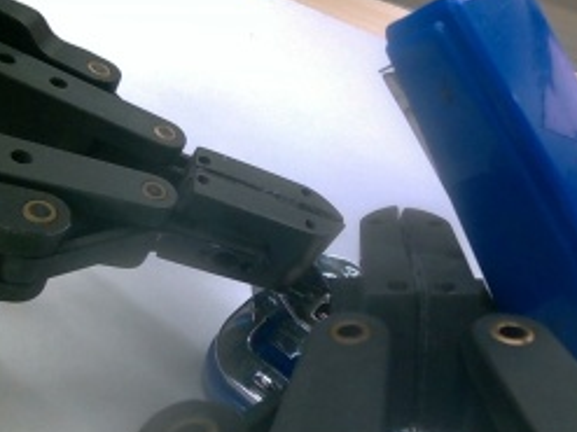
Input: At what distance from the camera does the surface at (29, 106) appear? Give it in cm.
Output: 11.4 cm
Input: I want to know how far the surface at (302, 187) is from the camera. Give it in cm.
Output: 12.9 cm
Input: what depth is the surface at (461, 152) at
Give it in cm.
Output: 7.3 cm
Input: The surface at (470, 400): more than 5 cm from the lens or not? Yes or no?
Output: yes
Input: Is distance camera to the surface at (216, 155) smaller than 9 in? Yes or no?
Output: yes
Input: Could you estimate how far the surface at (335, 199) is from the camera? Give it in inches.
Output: 8.1 in
